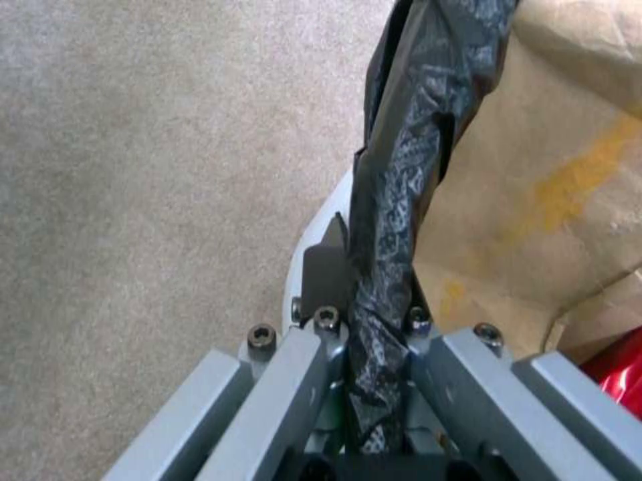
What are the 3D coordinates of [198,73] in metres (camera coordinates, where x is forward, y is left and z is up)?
(0.416, 0.155, 0.160)

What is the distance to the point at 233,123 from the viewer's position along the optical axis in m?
0.424

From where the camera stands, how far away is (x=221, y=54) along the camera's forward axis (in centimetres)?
43.3

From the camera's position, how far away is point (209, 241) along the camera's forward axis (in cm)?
38.6

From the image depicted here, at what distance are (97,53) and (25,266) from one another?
190 mm

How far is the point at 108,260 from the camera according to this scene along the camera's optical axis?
339 mm

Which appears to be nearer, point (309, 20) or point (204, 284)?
point (204, 284)

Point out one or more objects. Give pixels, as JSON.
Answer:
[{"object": "brown paper bag", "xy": [556, 174]}]

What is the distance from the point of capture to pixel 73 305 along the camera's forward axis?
319 millimetres

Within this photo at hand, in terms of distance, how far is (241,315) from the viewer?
1.272ft

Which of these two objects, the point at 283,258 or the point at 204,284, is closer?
the point at 204,284

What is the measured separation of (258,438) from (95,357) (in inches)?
13.32

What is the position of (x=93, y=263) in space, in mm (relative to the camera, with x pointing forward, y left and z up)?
(332, 233, -18)

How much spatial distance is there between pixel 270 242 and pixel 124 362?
0.186 m

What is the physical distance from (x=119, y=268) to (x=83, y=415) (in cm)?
10.9

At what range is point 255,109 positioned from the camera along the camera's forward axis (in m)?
0.441

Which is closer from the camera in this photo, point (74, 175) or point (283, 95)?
point (74, 175)

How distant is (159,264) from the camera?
0.359 m
